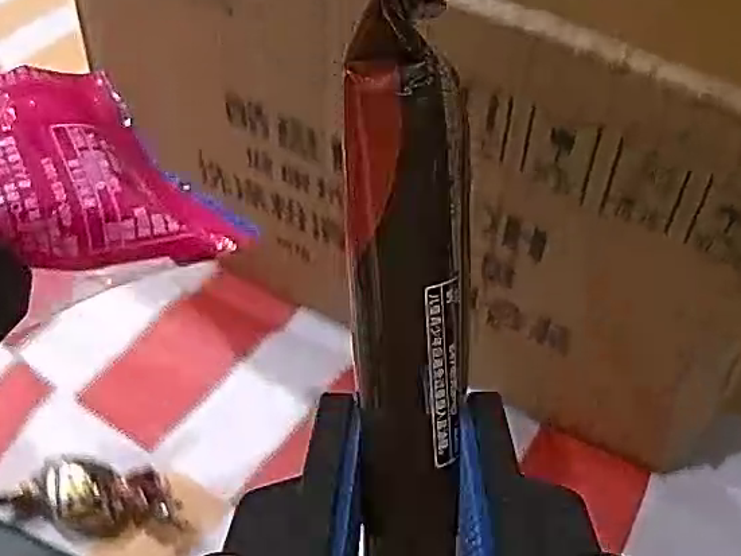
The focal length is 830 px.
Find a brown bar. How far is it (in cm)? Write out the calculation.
Position in the image: (410, 291)
Edge pixels: (355, 366), (466, 365)
Size in pixels = √((466 - 355)² + (366 - 365)²) = 111 px
Actual size ≈ 1.5 cm
Depth = focal length · actual size / size in pixels = 830 · 1.5 / 111 = 11.2 cm
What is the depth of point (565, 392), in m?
0.248
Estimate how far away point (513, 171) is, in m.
0.199
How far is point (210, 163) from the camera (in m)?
0.265
